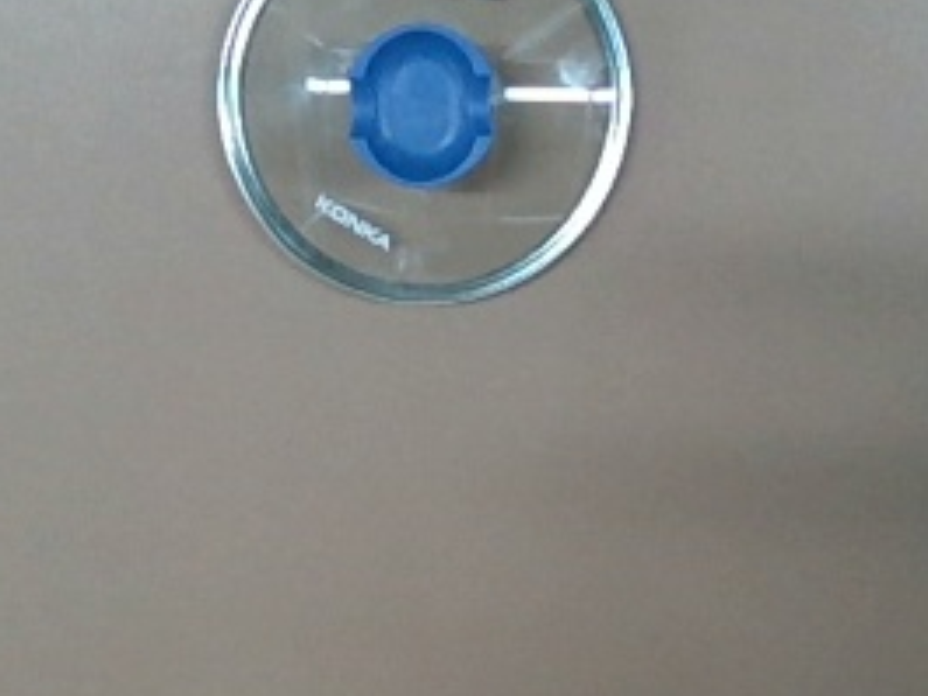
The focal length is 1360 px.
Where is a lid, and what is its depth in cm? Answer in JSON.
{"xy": [425, 82], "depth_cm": 51.5}
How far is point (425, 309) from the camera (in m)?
0.59
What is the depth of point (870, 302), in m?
0.59
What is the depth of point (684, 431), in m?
0.60
